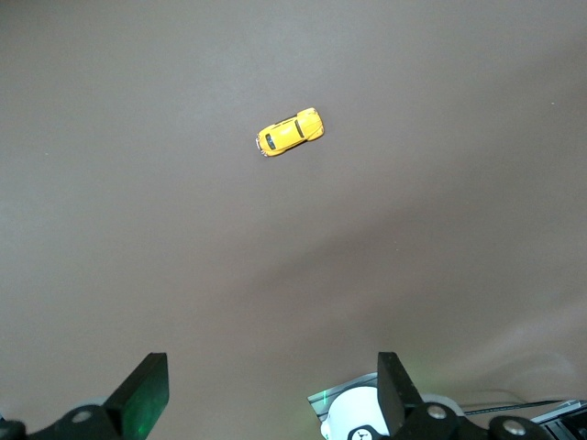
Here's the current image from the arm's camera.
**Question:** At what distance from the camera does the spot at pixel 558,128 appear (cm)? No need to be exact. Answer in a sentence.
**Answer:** The spot at pixel 558,128 lies at roughly 58 centimeters from the camera.

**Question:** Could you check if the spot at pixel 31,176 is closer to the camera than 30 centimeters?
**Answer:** no

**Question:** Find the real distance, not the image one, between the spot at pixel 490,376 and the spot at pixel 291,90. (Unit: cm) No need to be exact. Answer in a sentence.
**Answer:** As the crow flies, the spot at pixel 490,376 to the spot at pixel 291,90 is 68 centimeters.

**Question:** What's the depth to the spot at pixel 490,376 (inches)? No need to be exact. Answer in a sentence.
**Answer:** Seen from the camera, the spot at pixel 490,376 lies at a depth of 28 inches.

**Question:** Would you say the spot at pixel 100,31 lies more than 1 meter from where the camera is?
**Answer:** no

